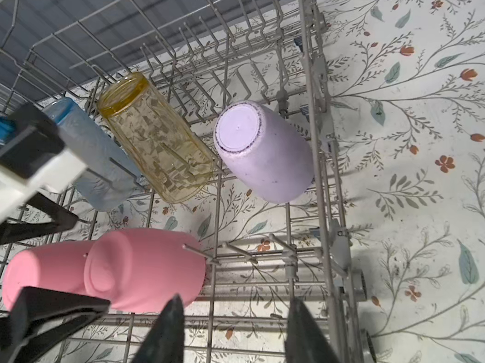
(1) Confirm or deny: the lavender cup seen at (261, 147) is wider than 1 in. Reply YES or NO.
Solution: YES
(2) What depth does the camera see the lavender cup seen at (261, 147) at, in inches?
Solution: About 10 in
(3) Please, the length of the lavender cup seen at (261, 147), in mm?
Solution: About 112 mm
